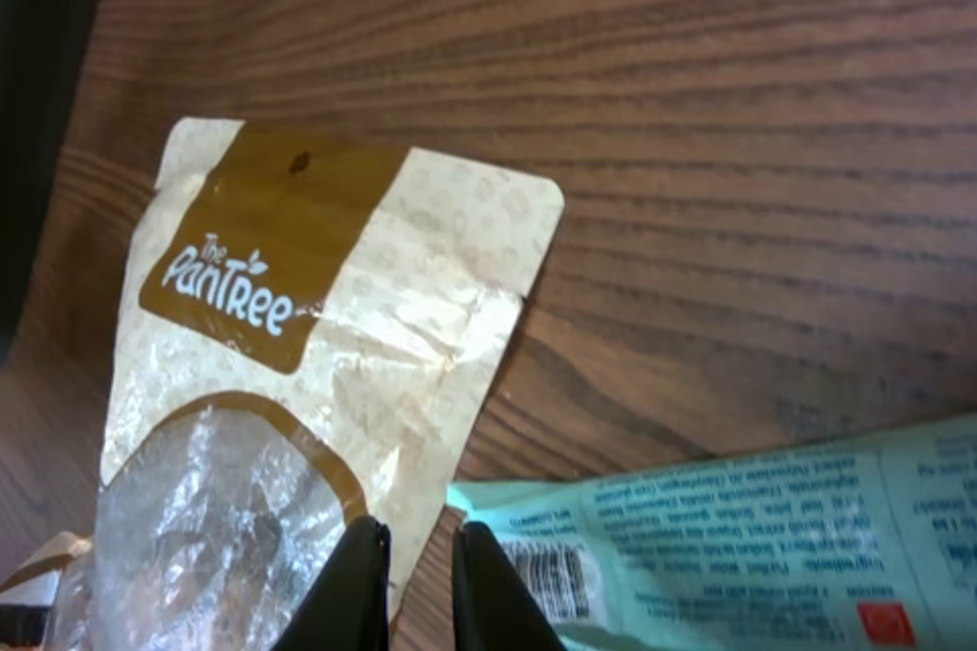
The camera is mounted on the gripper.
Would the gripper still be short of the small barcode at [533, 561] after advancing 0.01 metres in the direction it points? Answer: yes
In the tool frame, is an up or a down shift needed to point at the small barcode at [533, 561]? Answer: down
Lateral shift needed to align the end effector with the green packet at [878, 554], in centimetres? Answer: right by 4.6 centimetres
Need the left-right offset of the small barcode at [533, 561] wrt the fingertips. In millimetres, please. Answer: right by 18 millimetres
